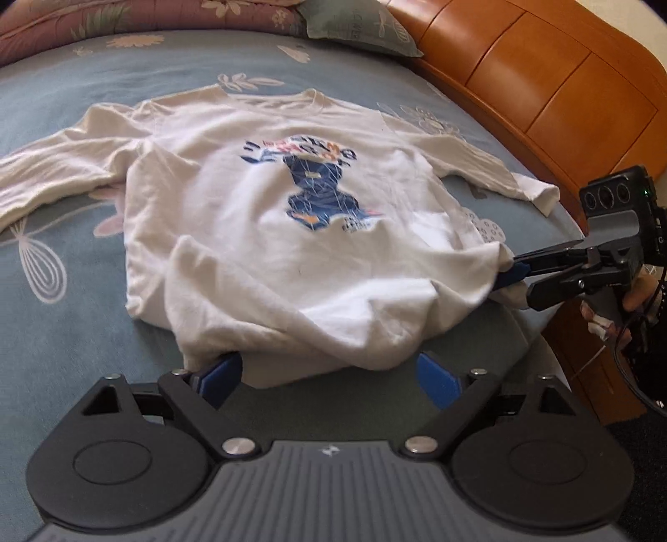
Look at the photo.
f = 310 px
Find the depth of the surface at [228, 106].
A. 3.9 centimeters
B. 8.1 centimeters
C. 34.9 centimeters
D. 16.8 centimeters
C.

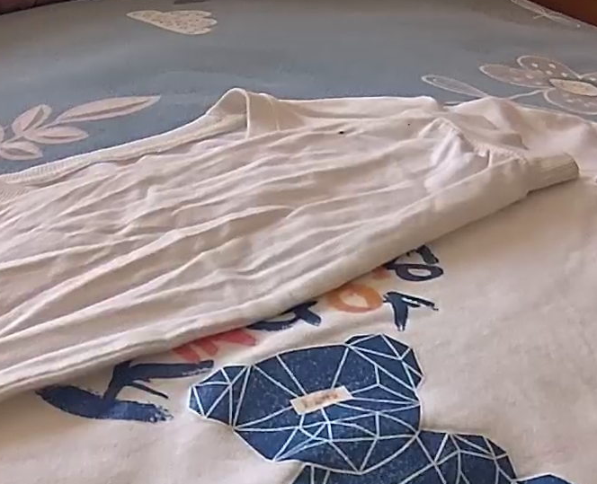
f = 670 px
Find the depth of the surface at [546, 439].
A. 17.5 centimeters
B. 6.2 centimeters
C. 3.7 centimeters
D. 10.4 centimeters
A.

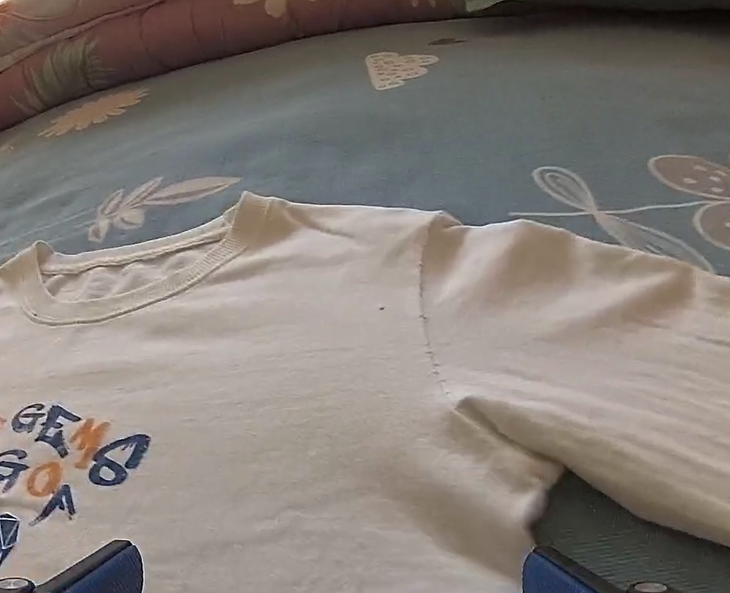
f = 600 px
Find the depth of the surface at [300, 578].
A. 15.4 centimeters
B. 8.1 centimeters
A.

